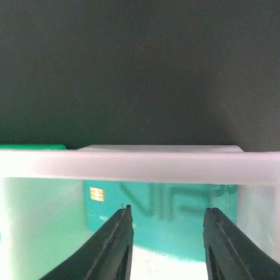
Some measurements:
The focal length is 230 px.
[request] Vertically, in the tool's frame, how far is it from the tool tip's line to the white tray seen at (146, 166)? Reply in plain English.
[reply] Nudge it 0.030 meters up.
